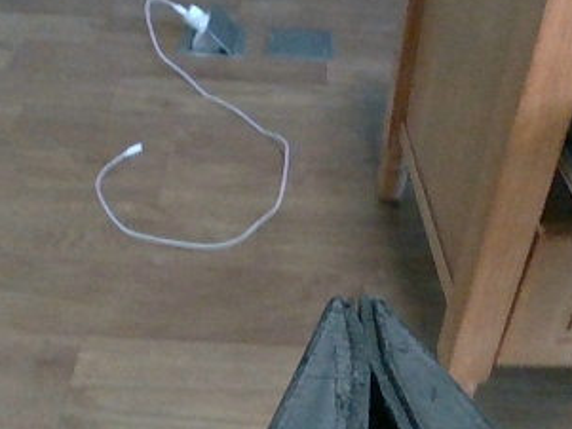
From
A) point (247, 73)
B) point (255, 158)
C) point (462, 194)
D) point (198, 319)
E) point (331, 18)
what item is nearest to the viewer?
point (462, 194)

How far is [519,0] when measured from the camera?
486 millimetres

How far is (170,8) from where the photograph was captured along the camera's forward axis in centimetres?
152.6

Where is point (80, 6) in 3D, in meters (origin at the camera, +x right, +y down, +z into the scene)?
(-0.420, -0.426, 1.522)

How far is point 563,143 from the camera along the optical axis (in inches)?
19.78

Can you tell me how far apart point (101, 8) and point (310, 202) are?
0.753 m

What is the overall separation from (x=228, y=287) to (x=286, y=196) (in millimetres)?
191

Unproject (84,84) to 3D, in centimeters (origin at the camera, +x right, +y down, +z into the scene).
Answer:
(-34.2, -22.1, 127.0)

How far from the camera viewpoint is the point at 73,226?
0.972 m

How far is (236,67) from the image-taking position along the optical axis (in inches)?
52.58

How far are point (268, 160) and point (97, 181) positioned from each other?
245mm

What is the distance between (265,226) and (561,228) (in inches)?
19.20

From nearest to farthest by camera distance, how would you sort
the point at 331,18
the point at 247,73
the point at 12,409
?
1. the point at 12,409
2. the point at 247,73
3. the point at 331,18

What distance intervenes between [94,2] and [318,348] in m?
1.576

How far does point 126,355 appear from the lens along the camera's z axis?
807 mm

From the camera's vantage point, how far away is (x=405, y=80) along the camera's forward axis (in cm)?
89.0

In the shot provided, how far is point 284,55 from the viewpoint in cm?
137.7

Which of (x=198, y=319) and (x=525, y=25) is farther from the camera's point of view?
(x=198, y=319)

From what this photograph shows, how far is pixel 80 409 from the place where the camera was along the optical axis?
29.66 inches

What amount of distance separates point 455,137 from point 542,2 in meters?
0.237

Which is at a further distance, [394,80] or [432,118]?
[394,80]

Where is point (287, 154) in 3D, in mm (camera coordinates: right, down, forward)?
(2, -89, 1114)
